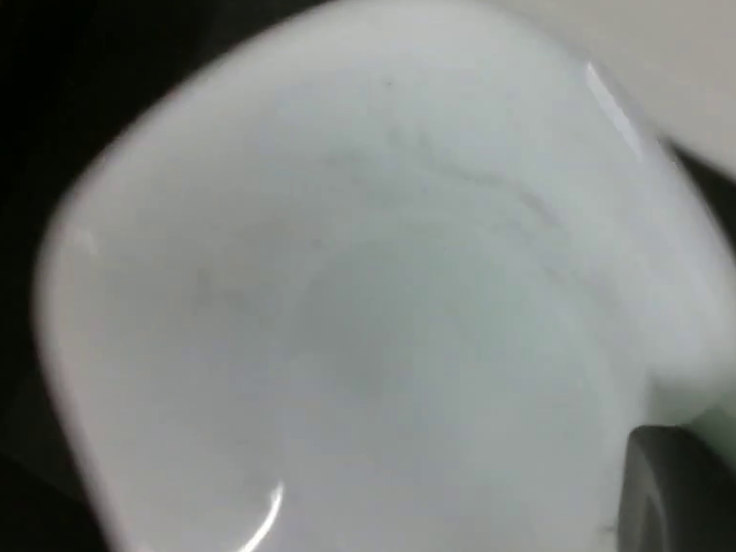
In camera coordinates, pixel column 729, row 537 has a depth of 78 millimeters.
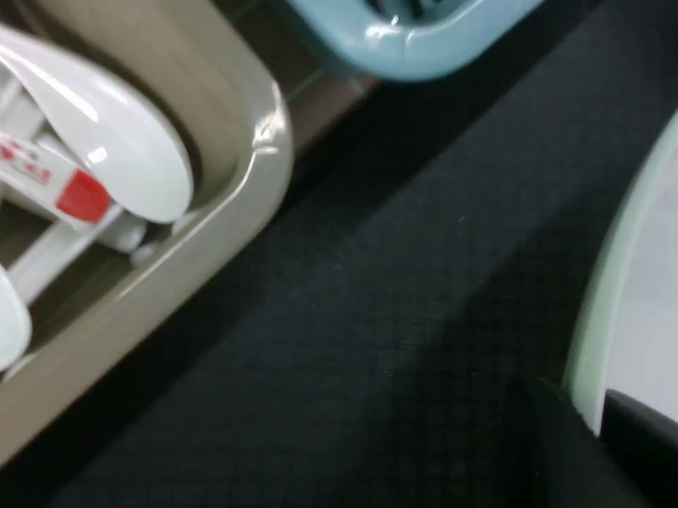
In camera coordinates, the red-marked spoon @ column 46, row 177 has a depth of 198 millimeters.
